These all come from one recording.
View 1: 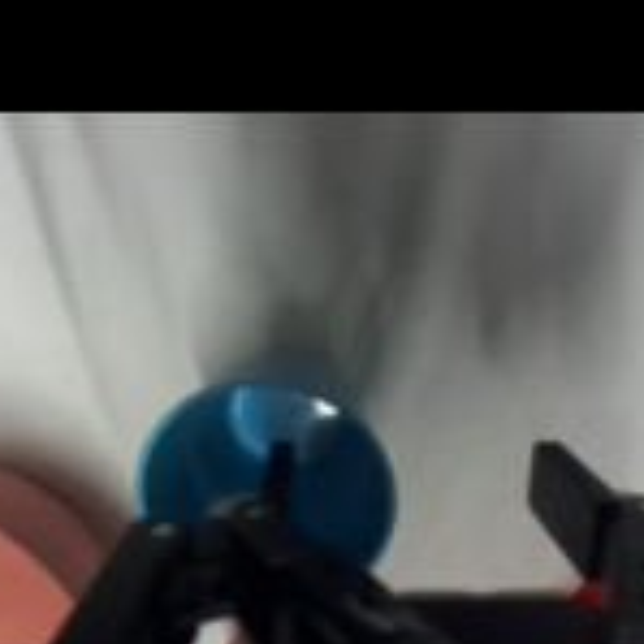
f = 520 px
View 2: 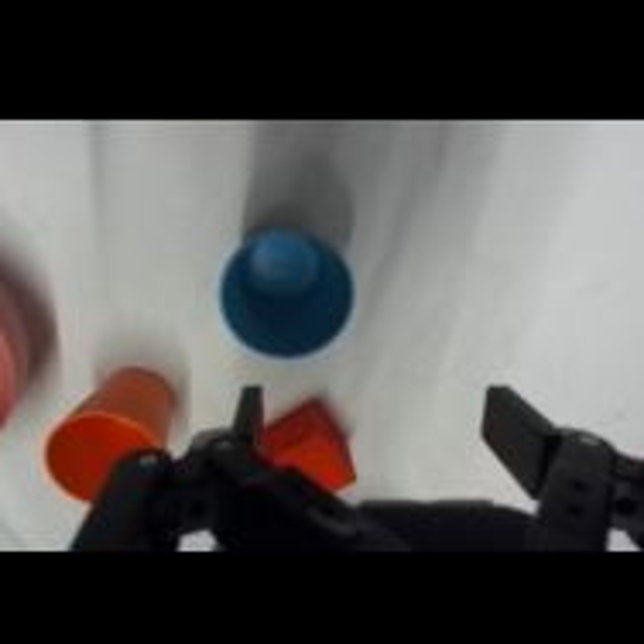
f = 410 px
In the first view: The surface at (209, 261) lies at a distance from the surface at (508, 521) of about 175 millimetres.
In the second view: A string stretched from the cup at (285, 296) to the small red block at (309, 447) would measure 118 millimetres.
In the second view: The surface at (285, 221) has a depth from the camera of 305 millimetres.
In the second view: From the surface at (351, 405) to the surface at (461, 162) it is 210 millimetres.
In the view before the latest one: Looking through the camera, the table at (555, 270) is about 210 millimetres away.
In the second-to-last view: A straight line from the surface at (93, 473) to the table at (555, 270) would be 221 millimetres long.
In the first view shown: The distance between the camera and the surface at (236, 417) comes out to 213 millimetres.
